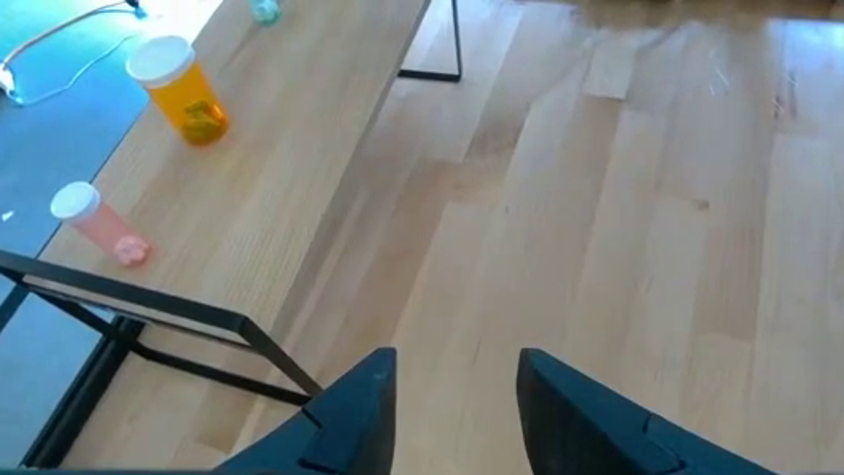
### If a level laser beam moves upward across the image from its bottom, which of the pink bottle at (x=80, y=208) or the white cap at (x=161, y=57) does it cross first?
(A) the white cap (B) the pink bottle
(B) the pink bottle

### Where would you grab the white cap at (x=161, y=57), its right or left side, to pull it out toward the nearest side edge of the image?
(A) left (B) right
(A) left

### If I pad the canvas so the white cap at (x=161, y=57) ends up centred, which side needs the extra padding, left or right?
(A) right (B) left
(B) left

